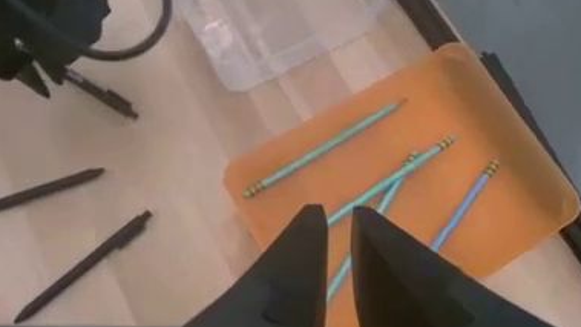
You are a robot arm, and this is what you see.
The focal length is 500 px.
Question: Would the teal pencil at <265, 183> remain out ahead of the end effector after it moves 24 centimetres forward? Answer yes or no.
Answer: yes

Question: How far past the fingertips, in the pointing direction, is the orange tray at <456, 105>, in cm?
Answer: 38.0 centimetres

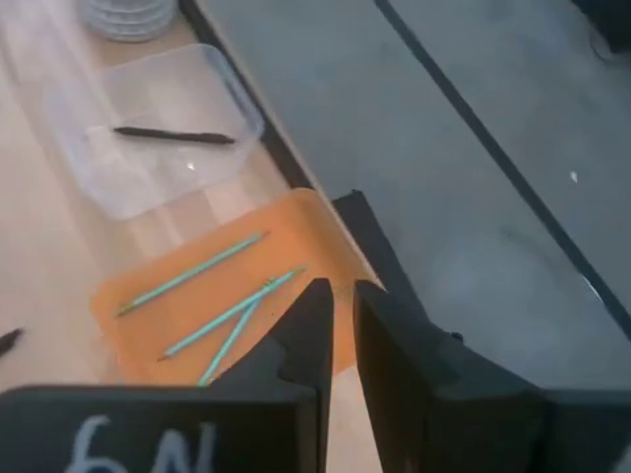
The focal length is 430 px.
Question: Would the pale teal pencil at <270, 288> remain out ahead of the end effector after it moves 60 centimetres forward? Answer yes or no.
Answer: no

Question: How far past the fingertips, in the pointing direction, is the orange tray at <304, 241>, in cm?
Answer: 37.6 centimetres

